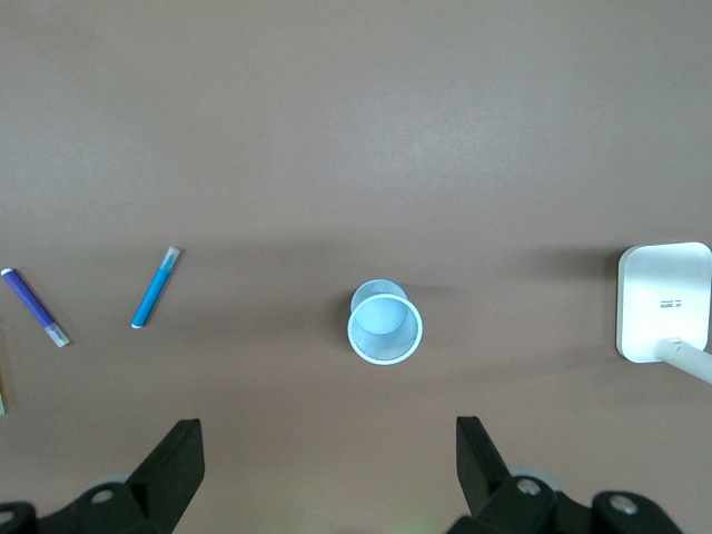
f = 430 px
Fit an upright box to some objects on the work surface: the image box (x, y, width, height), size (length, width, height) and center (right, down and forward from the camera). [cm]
- light blue cup: [347, 279, 76, 86], [9.1, 9.0, 9.9], [3.6, 6.8, 56.5] cm

